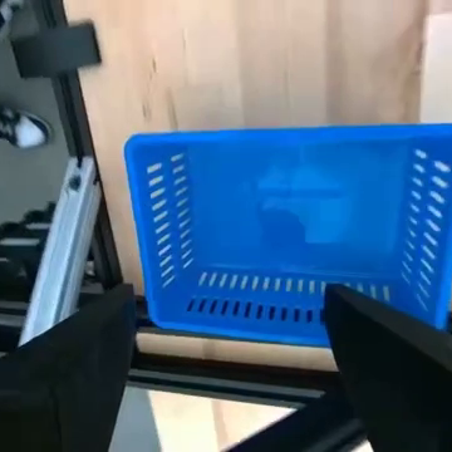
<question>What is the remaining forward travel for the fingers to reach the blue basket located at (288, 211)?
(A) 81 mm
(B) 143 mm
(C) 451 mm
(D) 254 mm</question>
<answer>B</answer>
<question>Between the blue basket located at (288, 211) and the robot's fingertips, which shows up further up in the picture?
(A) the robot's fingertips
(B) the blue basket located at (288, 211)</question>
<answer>B</answer>
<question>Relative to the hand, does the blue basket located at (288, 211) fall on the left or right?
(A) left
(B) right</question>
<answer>B</answer>
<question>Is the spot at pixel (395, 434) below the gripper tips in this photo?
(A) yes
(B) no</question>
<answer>A</answer>
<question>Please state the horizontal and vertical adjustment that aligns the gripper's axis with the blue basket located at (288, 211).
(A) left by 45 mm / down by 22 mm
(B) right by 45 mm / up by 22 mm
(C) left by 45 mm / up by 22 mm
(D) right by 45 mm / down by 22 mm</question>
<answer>D</answer>
